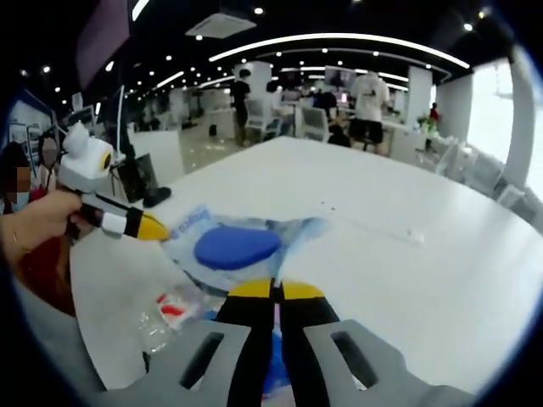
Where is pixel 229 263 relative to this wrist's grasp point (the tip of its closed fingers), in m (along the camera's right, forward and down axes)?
(-0.055, 0.032, 0.005)

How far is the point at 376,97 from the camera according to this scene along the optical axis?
179.9cm

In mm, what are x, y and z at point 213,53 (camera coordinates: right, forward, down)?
(-1649, 3410, -3914)

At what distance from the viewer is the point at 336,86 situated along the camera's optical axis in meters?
2.49

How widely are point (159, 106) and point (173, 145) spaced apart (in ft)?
12.03

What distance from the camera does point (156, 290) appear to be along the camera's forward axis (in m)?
0.22

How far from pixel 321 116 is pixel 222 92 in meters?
3.87

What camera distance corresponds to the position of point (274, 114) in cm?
277.3

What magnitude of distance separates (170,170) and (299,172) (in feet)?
5.62

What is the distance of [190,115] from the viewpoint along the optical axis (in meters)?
4.59

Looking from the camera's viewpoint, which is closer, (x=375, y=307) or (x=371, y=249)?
(x=375, y=307)

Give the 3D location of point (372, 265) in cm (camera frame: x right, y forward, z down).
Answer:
(16.7, 26.4, 11.3)

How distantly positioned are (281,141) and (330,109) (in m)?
1.61

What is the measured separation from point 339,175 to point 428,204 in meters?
0.32

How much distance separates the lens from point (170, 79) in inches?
145.29

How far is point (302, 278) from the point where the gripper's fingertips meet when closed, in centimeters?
14.7

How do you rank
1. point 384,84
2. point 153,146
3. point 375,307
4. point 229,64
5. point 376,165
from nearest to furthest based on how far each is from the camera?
point 375,307, point 376,165, point 153,146, point 384,84, point 229,64

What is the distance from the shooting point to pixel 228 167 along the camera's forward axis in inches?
25.22

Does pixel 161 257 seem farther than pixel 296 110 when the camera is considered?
No

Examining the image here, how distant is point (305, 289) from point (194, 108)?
227.78 inches

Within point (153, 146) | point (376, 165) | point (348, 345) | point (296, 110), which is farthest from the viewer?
point (296, 110)

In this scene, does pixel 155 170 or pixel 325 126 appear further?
pixel 325 126

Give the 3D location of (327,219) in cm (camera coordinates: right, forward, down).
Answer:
(11.4, 37.8, 4.1)

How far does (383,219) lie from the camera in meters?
0.37

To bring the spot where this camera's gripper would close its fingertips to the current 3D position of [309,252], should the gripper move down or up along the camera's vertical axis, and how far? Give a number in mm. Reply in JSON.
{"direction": "down", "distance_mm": 36}

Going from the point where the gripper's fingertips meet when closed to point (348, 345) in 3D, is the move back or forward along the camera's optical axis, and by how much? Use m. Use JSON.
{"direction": "back", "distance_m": 0.080}

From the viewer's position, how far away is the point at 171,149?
5.547ft
